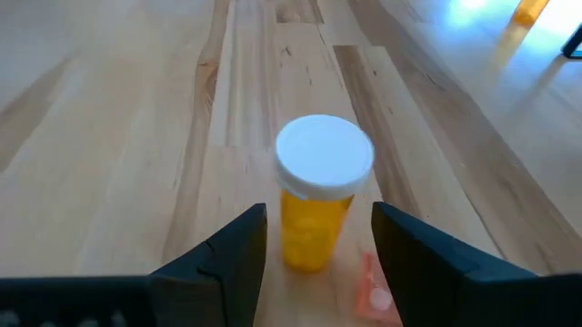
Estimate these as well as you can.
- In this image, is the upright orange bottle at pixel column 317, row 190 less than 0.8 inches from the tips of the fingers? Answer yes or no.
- No
